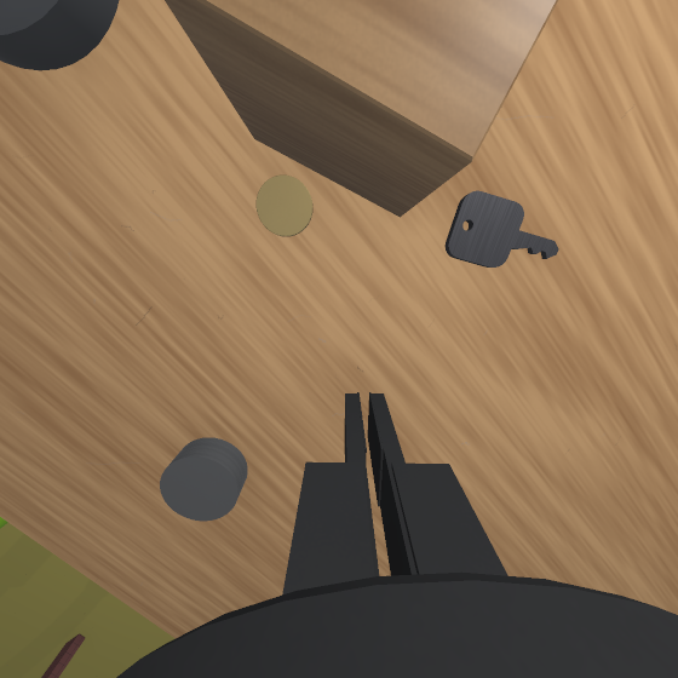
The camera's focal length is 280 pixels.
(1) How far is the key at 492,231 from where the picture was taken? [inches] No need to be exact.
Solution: ~4 in
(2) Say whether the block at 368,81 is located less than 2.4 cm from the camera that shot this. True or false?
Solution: False
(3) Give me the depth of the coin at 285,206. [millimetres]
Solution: ~105 mm
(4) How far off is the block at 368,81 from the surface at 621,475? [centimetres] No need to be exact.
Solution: ~20 cm
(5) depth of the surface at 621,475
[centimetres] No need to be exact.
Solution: ~14 cm
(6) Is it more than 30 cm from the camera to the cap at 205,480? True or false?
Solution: False
